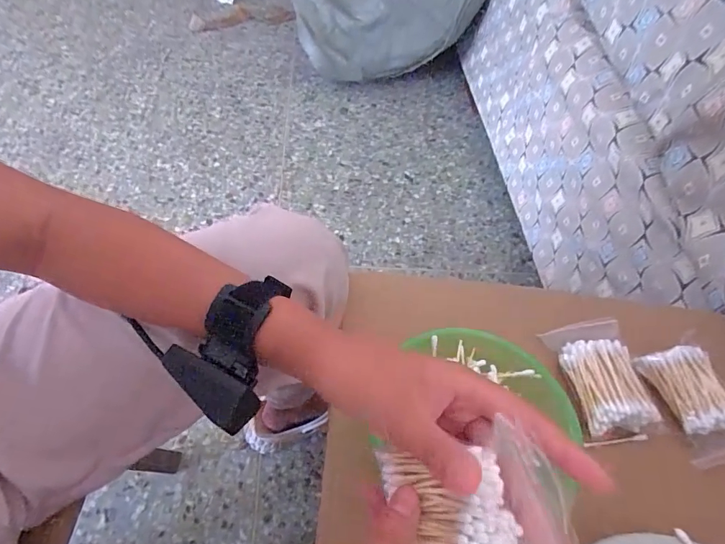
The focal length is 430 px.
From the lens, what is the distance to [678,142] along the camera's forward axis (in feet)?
2.009

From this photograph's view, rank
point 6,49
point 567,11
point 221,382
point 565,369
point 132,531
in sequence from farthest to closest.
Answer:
1. point 6,49
2. point 567,11
3. point 132,531
4. point 565,369
5. point 221,382

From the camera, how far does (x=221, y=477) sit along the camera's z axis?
726 mm

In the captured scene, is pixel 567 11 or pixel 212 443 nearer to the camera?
pixel 212 443

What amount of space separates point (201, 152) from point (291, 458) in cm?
83.7

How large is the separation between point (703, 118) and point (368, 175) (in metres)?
0.744

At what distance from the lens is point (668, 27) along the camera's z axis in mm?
640

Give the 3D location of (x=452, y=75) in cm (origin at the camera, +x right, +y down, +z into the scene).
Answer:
(28.0, -62.9, 139.9)

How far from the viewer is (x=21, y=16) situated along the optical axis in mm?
1379

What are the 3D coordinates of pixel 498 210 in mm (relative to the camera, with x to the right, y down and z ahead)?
(350, -161, 1158)

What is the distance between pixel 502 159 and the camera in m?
1.149

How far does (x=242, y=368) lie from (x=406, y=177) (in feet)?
3.282

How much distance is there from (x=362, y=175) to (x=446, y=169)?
0.242 metres

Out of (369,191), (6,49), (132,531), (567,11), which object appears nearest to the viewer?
(132,531)

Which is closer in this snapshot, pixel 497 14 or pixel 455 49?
pixel 497 14

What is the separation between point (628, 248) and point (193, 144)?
1.047m

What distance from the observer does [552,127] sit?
3.028 ft

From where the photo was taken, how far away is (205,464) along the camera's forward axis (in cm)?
73.3

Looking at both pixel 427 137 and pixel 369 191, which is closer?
pixel 369 191

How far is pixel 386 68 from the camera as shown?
1376mm

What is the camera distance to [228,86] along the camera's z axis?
1308mm

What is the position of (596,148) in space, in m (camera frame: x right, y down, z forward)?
(0.399, -0.213, 0.780)

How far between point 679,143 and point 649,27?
0.663ft
